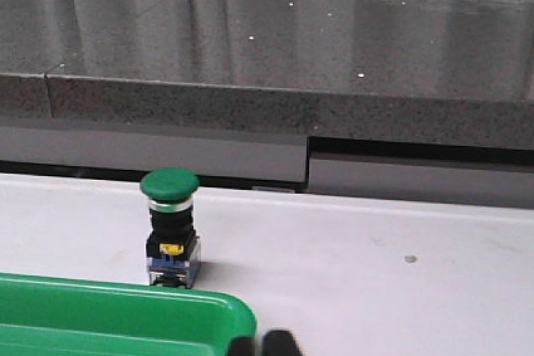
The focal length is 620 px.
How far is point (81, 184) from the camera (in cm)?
56.6
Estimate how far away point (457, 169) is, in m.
0.527
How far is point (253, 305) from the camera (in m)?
0.414
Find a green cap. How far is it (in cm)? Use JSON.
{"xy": [167, 183], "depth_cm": 39.9}
